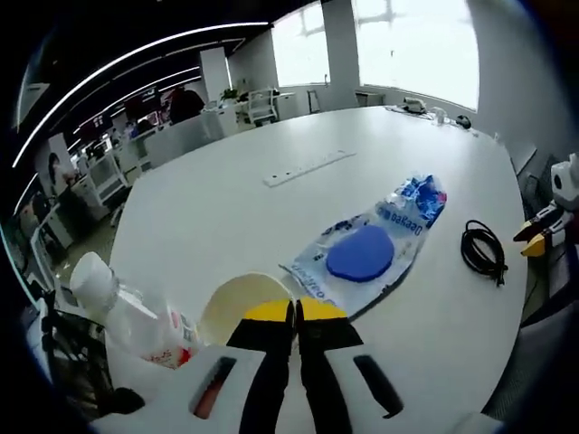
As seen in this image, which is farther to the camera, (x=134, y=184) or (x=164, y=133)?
(x=164, y=133)

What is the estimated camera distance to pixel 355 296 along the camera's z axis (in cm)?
20.2

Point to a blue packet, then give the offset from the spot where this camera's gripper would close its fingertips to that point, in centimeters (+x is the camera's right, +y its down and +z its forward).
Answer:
(416,194), offset (21.8, -8.7, 16.5)

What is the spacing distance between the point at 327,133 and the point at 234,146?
14.54 inches

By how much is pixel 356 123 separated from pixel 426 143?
1.170 ft

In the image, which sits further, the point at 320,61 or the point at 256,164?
the point at 320,61

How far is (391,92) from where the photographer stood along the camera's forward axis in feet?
6.36

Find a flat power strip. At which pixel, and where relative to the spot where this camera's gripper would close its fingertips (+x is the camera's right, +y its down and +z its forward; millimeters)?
[303, 167], offset (23, -171, 352)

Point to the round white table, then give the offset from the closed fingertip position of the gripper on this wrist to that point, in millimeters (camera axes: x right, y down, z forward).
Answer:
(226, 208), offset (-139, -65, 252)

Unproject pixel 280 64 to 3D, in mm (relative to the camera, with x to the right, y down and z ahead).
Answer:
(-360, -3482, 3399)

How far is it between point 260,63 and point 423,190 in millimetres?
5490

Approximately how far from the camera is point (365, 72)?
2.08m

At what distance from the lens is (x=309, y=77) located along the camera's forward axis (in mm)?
3025

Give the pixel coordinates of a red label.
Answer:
(172, 355)

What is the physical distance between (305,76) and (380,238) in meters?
4.00

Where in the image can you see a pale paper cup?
(237, 301)

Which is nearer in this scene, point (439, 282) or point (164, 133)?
point (439, 282)

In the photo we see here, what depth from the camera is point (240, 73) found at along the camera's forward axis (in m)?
4.72

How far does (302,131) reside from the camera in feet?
2.46

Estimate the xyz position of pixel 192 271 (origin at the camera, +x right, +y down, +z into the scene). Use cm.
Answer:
(-16.1, 8.8, 25.8)

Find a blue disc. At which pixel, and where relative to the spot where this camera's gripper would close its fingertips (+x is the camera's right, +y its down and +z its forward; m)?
(362, 253), offset (0.092, 0.001, 0.119)

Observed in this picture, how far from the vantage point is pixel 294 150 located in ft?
1.90

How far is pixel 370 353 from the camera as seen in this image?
0.06m
